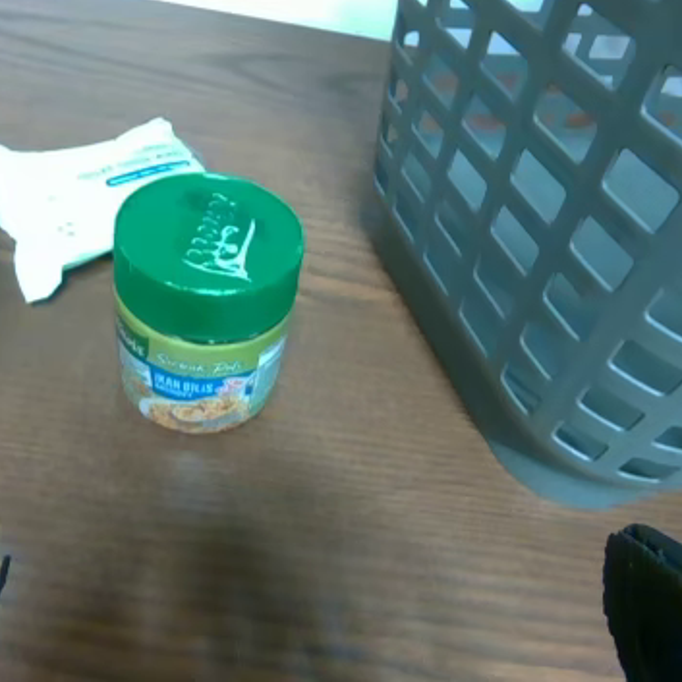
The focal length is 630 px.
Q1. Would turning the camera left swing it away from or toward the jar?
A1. toward

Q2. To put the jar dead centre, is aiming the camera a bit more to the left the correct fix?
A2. yes

